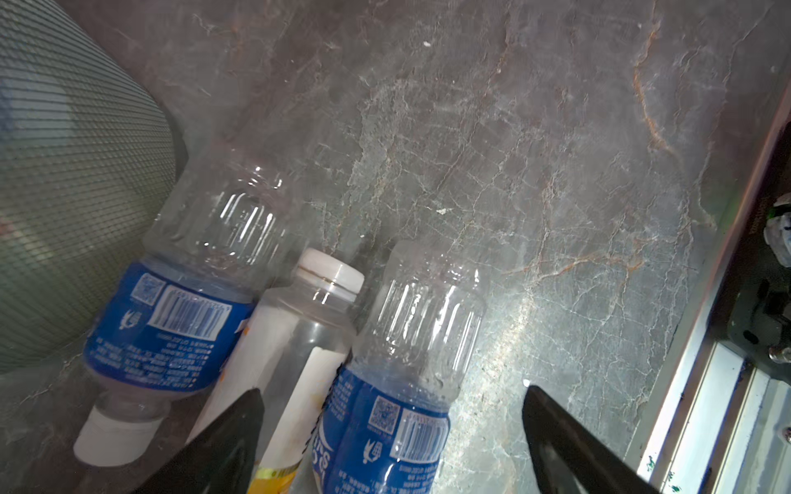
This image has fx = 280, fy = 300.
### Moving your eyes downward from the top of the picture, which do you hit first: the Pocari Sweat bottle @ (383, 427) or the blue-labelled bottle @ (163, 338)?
The blue-labelled bottle.

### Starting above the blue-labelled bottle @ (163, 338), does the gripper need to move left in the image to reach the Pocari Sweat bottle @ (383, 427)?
No.

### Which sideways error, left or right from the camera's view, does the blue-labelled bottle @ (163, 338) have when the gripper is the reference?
Left.

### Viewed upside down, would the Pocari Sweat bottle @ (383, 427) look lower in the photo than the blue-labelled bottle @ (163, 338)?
No.

